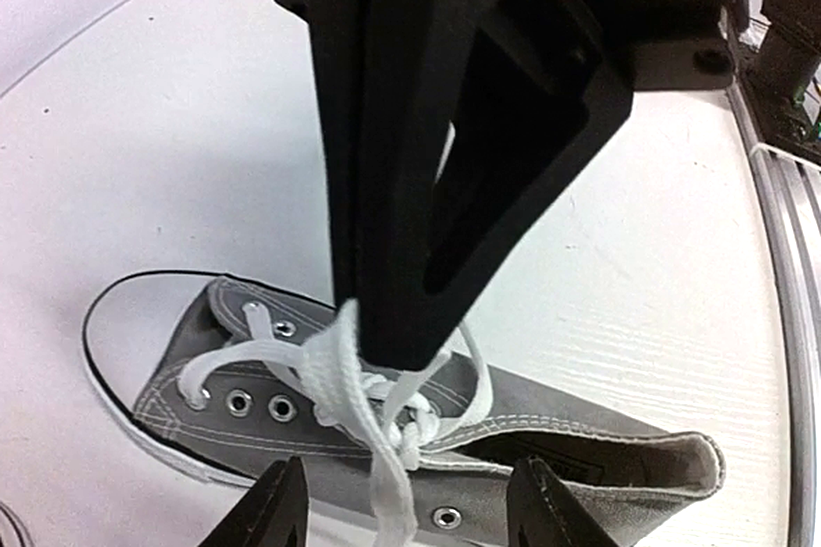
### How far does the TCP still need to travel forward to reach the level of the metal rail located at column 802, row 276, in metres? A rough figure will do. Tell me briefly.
Approximately 0.14 meters.

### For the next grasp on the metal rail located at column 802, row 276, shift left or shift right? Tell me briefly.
The metal rail located at column 802, row 276? right.

